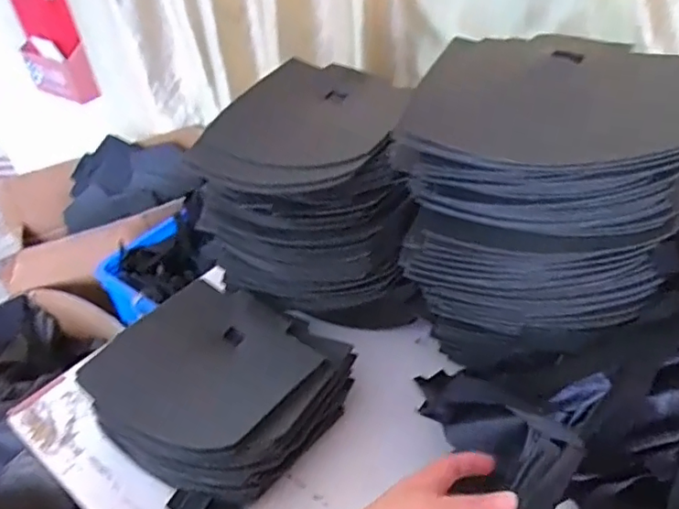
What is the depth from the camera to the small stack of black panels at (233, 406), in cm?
62.1
